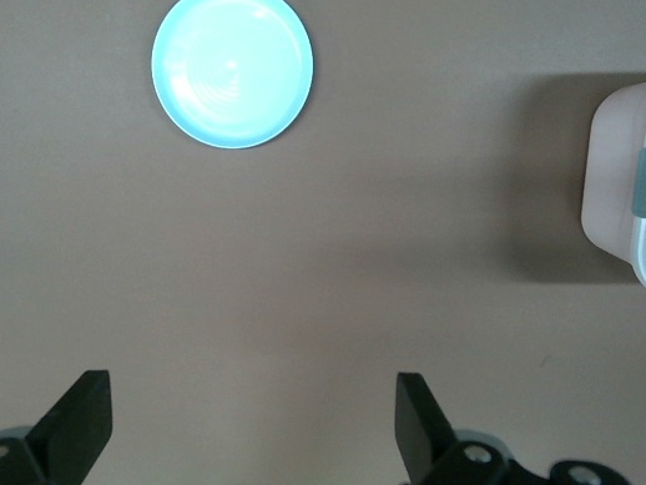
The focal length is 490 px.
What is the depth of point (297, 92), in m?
0.564
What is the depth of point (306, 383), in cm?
64.3
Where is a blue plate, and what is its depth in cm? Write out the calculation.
Location: (231, 52)
Endpoints: (152, 64), (312, 64)
Size in pixels = 312 - 152 = 160 px
True size: about 18.4 cm
Distance from the camera = focal length * true size / size in pixels = 490 * 18.4 / 160 = 56.4 cm
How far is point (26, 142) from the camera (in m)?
0.590
